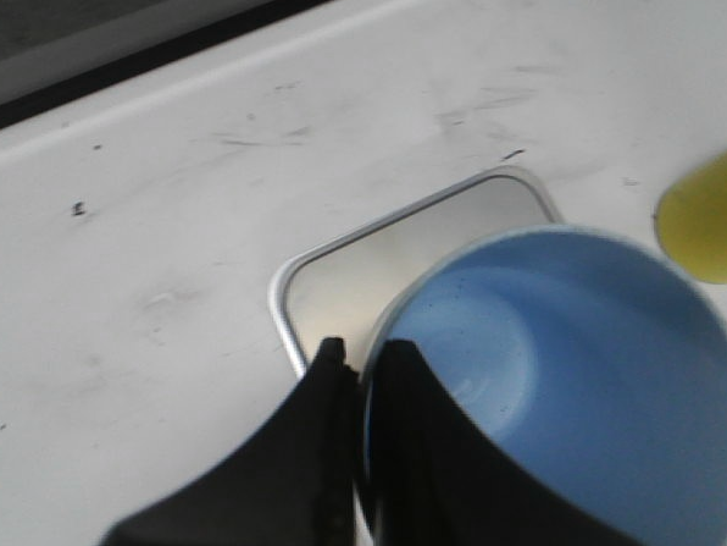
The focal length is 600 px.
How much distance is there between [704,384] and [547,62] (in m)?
0.259

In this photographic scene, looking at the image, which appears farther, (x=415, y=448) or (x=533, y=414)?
(x=533, y=414)

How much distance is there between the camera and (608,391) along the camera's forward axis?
0.162m

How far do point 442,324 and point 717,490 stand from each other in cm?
7.9

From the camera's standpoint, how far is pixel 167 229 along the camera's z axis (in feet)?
1.043

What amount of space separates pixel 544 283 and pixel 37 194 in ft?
0.895

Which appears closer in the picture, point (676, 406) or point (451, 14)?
point (676, 406)

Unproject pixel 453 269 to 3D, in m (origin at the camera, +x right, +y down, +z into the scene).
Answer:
(0.026, -0.001, 0.173)

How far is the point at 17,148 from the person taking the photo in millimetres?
325

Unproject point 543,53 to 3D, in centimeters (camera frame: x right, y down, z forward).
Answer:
(10.8, -13.1, 35.3)

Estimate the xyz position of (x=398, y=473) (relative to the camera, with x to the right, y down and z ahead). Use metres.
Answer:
(0.005, 0.028, 0.087)

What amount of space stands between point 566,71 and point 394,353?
0.963 feet

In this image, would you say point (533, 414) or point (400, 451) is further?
point (533, 414)

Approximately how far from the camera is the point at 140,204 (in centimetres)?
32.0

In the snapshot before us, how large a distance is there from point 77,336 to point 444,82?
240 mm

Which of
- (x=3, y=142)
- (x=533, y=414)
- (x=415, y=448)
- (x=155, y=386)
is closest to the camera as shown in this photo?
(x=415, y=448)

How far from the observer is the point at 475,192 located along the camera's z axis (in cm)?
28.9

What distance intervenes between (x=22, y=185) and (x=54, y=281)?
5.7 cm

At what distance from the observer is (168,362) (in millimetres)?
302

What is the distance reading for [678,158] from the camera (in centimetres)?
34.1

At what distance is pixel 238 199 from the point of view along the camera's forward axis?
323mm

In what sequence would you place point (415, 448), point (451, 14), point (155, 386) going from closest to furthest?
point (415, 448)
point (155, 386)
point (451, 14)

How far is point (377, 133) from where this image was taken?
1.100 feet
